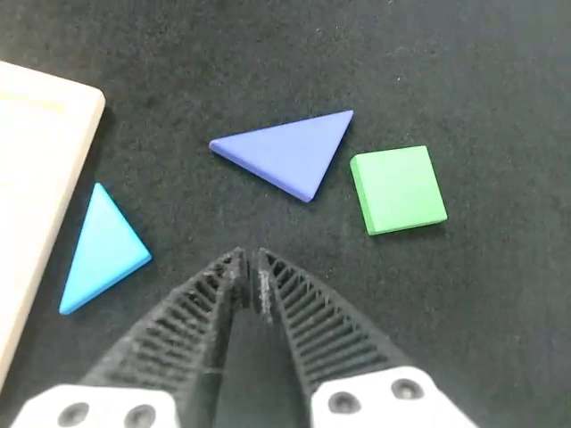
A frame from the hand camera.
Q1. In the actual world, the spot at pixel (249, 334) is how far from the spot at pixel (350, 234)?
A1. 5.9 cm

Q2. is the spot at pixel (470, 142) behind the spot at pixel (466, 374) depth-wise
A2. Yes

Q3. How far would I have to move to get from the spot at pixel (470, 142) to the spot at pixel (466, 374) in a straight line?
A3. 10.9 cm

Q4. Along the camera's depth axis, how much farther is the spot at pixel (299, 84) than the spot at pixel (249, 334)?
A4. 3.6 cm

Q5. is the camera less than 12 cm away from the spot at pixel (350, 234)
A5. No

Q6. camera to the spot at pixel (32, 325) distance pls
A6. 14.0 cm

